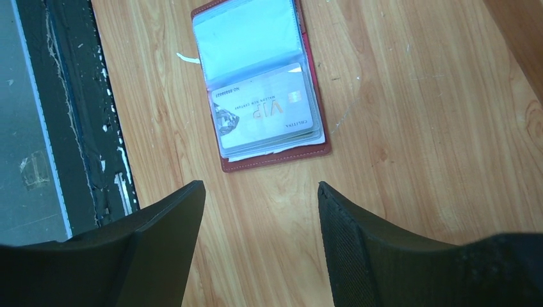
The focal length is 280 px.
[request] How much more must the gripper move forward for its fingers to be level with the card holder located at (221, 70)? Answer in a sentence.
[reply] To be level with the card holder located at (221, 70), the gripper must still advance 5.3 in.
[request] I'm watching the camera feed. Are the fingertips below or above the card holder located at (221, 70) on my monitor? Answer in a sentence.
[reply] The fingertips appear below the card holder located at (221, 70) in the picture.
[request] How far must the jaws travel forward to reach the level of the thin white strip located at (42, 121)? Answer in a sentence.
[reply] Depth-wise, along the approach, the thin white strip located at (42, 121) lies in front of the fingers by 7.0 in.
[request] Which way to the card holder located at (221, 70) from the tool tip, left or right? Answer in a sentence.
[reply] In this image, the card holder located at (221, 70) sits on the gripper's left.
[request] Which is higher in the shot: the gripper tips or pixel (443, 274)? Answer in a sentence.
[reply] The gripper tips are higher in the shot.
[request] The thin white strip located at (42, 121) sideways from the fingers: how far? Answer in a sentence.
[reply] Compared with the fingertips, the thin white strip located at (42, 121) sits off to the side by 11.4 in left.
